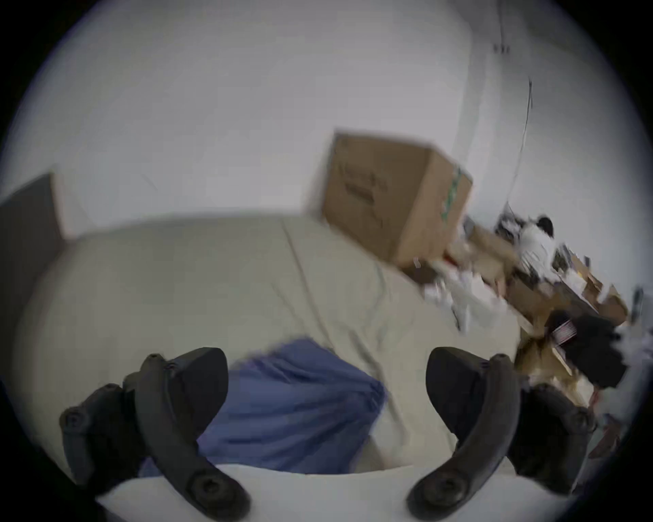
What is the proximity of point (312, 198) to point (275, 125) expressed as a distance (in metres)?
0.468

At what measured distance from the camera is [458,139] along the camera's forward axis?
1.492 meters

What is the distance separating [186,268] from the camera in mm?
465

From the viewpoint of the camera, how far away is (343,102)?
0.824m

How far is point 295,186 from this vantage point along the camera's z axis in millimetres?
1001

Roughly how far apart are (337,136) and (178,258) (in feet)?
3.203

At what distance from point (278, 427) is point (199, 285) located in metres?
0.381

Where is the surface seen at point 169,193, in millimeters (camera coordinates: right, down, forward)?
(-712, -311, 649)

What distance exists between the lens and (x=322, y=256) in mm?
719

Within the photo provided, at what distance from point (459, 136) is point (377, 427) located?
96.67 inches

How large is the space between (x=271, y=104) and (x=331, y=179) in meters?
0.532

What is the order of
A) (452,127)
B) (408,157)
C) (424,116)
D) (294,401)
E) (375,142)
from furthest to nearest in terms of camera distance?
(452,127) → (424,116) → (375,142) → (408,157) → (294,401)

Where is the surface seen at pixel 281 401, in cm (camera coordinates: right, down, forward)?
(-7.5, 23.4, 26.3)

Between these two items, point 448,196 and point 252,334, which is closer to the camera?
point 252,334

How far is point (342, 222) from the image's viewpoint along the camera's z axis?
1.003m

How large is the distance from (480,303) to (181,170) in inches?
53.49

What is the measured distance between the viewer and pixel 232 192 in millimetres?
831

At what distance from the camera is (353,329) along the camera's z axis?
452 millimetres

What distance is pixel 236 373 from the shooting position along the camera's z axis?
28.0 centimetres

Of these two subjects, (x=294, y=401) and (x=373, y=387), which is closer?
(x=294, y=401)

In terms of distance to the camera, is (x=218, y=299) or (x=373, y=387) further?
(x=218, y=299)

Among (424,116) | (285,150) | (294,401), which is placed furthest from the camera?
(424,116)

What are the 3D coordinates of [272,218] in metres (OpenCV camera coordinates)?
(-0.272, -0.220, 0.931)
